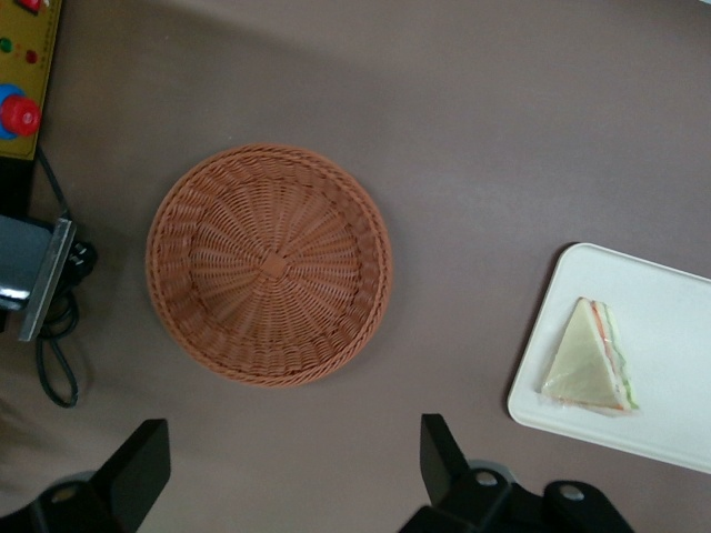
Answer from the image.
Looking at the gripper camera image, is the woven basket at [270, 258] narrower than 40 centimeters?
Answer: yes
Holding the camera still, in which sideways direction must the tray at [660, 304] be moved to be centred in the image?
Answer: left
what's the camera-frame offset from the tray at [660, 304] to the woven basket at [270, 258] (left/right, up/down, forward/back)?
Answer: left: 52.7 centimeters, then up: 6.3 centimeters, then back: 3.4 centimeters
